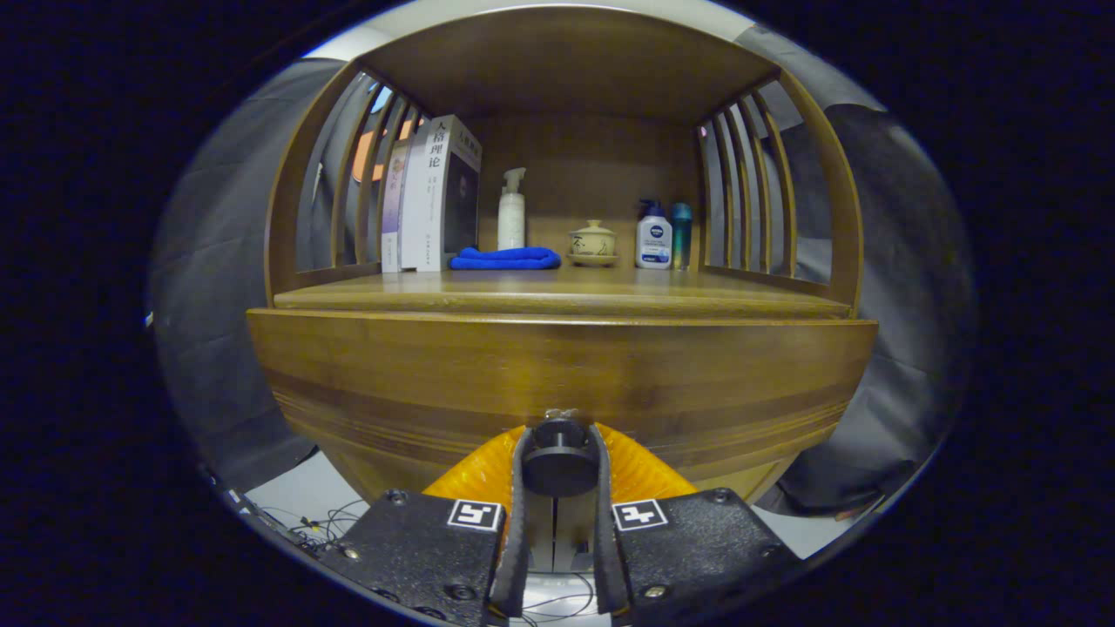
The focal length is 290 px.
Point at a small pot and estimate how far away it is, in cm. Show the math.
Position in the image: (590, 240)
Edge pixels: (570, 237), (615, 237)
Size in pixels = 615 - 570 = 45 px
Actual size ≈ 6.9 cm
Depth = focal length · actual size / size in pixels = 290 · 6.9 / 45 = 44.5 cm
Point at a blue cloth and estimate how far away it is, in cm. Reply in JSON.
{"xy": [532, 258], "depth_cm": 35.9}
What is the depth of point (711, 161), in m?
0.395
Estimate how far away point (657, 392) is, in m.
0.150
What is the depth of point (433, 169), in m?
0.295
